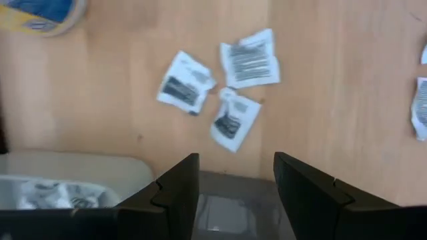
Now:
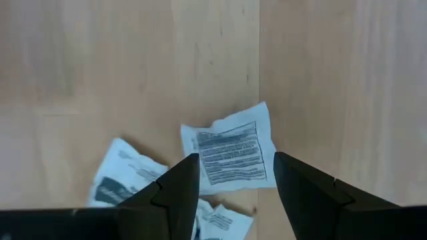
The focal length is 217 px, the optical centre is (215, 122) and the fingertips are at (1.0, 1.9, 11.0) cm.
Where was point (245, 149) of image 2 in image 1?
[258, 56]
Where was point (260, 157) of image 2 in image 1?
[267, 61]
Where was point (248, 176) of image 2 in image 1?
[259, 74]
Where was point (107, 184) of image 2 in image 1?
[172, 80]
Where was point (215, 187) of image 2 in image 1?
[238, 83]
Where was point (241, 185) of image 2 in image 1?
[255, 82]
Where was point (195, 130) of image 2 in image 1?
[228, 46]
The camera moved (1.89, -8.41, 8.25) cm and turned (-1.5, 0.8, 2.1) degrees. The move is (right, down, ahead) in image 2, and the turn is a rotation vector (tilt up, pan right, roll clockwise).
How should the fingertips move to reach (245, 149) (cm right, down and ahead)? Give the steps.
In image 1: (258, 56)
Lens distortion: small
With the camera's turn undone = (258, 56) rotated by (1.5, -0.8, -2.1) degrees = (253, 48)
Disparity in y = 48 - 149 = -101 px
Pixels from centre = 48 - 122 = -74 px
Depth = (focal length × move down - pixels from centre × move ahead) / disparity = (217 × (-8.41) - (-74) × 8.25) / (-101) = (-1824.97 - (-610.5)) / (-101) = -1214.47 / (-101) = 12.0 cm
Right of the camera = (x - centre x) × depth / focal length = (245 - 215) × 12.0 / 217 = 1.7 cm
Down from the camera = (y - centre y) × depth / focal length = (149 - 122) × 12.0 / 217 = 1.5 cm
From the fingertips = (right, down, depth) - fingertips = (1.7, 1.5, 12.0) - (1.0, 1.9, 11.0) = (0.7, -0.4, 1.0) cm
If I closed now, would that point be between the fingertips? maybe
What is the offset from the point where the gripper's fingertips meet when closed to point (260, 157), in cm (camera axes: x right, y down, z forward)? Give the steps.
In image 1: (267, 61)
Lens distortion: small
With the camera's turn undone = (267, 61) rotated by (1.5, -0.8, -2.1) degrees = (262, 53)
Disparity in y = 53 - 157 = -104 px
Pixels from centre = 53 - 122 = -69 px
Depth = (focal length × move down - pixels from centre × move ahead) / disparity = (217 × (-8.41) - (-69) × 8.25) / (-104) = (-1824.97 - (-569.25)) / (-104) = -1255.72 / (-104) = 12.1 cm
Right of the camera = (x - centre x) × depth / focal length = (260 - 215) × 12.1 / 217 = 2.5 cm
Down from the camera = (y - centre y) × depth / focal length = (157 - 122) × 12.1 / 217 = 2.0 cm
From the fingertips = (right, down, depth) - fingertips = (2.5, 2.0, 12.1) - (1.0, 1.9, 11.0) = (1.5, 0.1, 1.1) cm
If I closed now, would that point be between the fingertips? maybe
